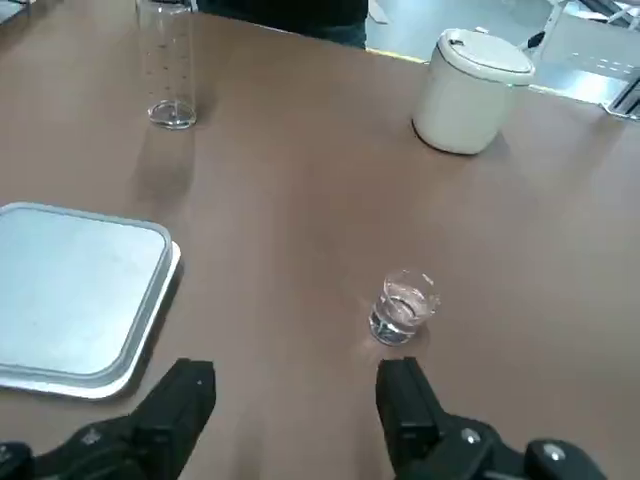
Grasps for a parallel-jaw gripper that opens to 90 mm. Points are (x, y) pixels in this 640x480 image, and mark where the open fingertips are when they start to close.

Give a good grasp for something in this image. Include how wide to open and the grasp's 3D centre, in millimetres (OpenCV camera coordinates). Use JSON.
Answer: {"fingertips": [[367, 288], [433, 333]], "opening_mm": 70, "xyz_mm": [69, 60, 350]}

